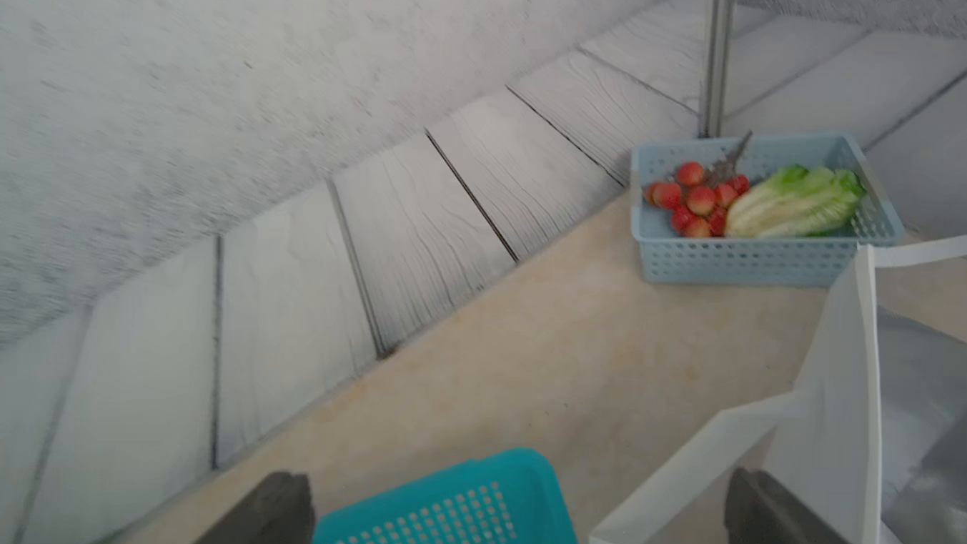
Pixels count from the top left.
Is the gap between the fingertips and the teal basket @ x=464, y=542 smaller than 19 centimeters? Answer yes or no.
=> no
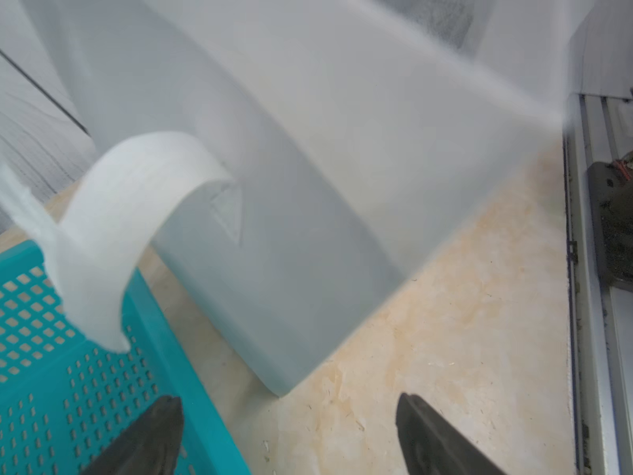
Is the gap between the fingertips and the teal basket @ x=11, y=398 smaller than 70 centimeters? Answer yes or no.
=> yes
